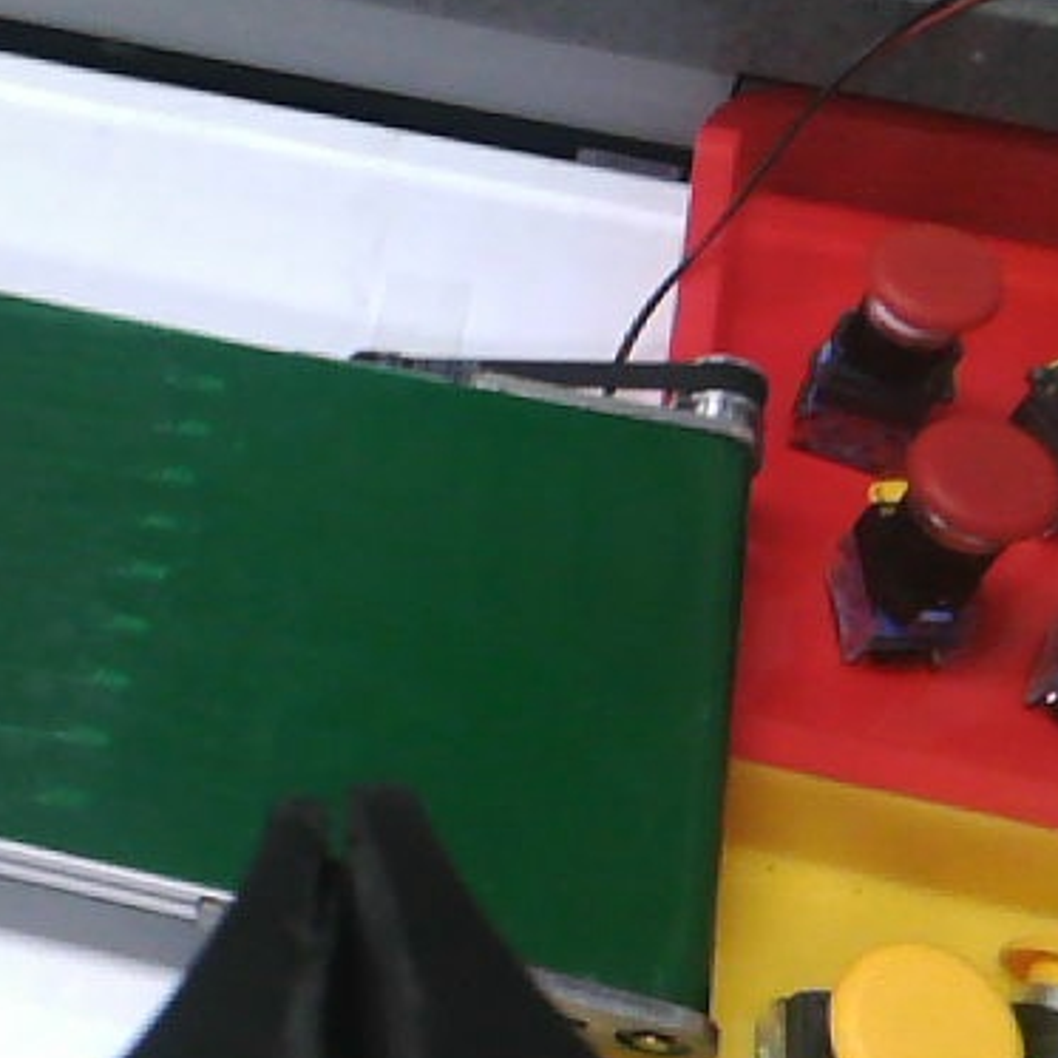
Q1. How broad is the red pushbutton at (985, 483) in cm? Format: JSON
A1. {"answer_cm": 3}

Q2. How far is the yellow button at (923, 1031) to the red pushbutton at (985, 483) in cm? Format: JSON
A2. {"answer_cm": 14}

